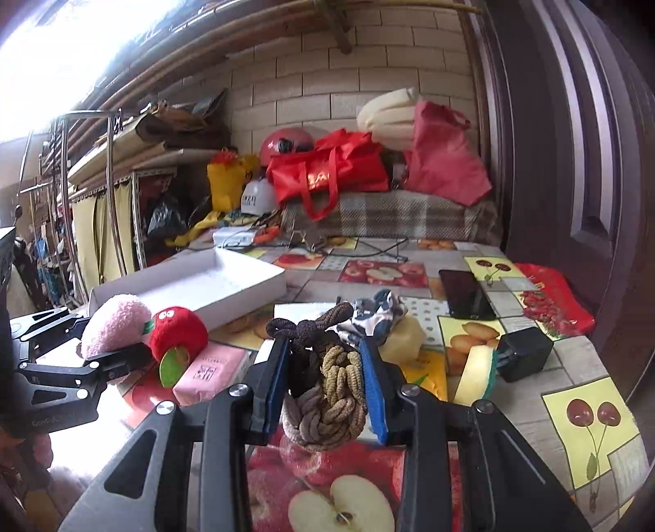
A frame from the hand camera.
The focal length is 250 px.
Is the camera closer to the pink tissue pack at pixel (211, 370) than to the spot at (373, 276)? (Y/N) Y
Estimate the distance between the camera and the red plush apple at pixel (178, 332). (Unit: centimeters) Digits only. 21.3
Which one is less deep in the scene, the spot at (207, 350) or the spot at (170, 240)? spot at (207, 350)
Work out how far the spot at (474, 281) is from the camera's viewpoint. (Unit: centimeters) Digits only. 39.8
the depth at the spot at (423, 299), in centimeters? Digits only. 37.1
